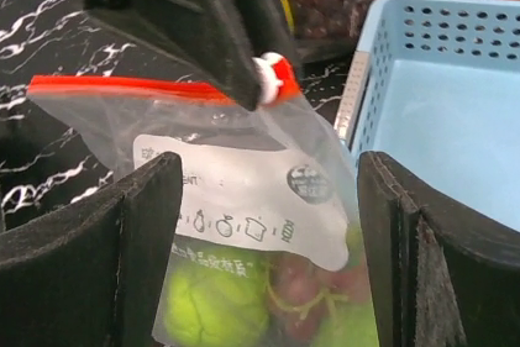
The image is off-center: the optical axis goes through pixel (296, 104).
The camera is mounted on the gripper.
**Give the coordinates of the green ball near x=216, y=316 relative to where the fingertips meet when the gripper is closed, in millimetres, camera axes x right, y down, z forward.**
-38, 105, 129

